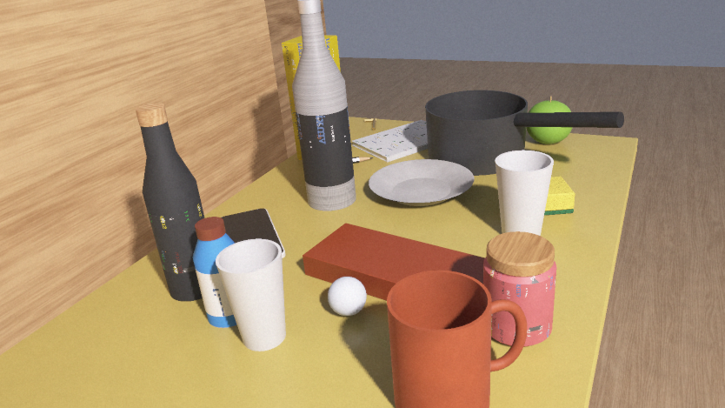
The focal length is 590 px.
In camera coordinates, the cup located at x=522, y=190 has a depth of 28 in.
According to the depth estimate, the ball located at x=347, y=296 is 25 in from the camera.
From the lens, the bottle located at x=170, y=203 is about 25 in away.
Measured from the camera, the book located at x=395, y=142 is 43 in away.
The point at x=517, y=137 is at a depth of 37 in.
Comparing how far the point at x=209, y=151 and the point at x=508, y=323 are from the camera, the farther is the point at x=209, y=151.
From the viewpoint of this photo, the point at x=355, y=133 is 47 in away.
